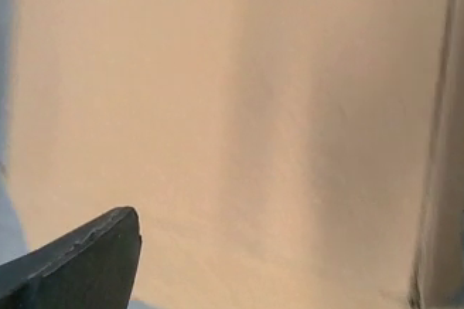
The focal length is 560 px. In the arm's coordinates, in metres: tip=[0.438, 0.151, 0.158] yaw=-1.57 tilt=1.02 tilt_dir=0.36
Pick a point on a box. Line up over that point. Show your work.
Box: pixel (239, 85)
Going straight down, the gripper lands at: (389, 202)
Offset right in the picture ≈ -0.067 m
Offset up in the picture ≈ 0.049 m
Picture right, in the arm's axes = (cos(yaw), sin(yaw)) = (cos(-1.57), sin(-1.57)) = (0.001, -1.000)
Picture up, in the arm's axes = (-sin(yaw), cos(yaw)) = (1.000, 0.001)
Move = offset right × picture right + offset up × picture up = -0.067 × (0.001, -1.000) + 0.049 × (1.000, 0.001) = (0.049, 0.067) m
Goal = tip + move = (0.438, 0.151) + (0.049, 0.067) = (0.487, 0.218) m
Length of the move = √(0.049² + 0.067²) = 0.083 m
Lined up before the move (within 0.02 m)? 0.083 ≥ 0.02, so no
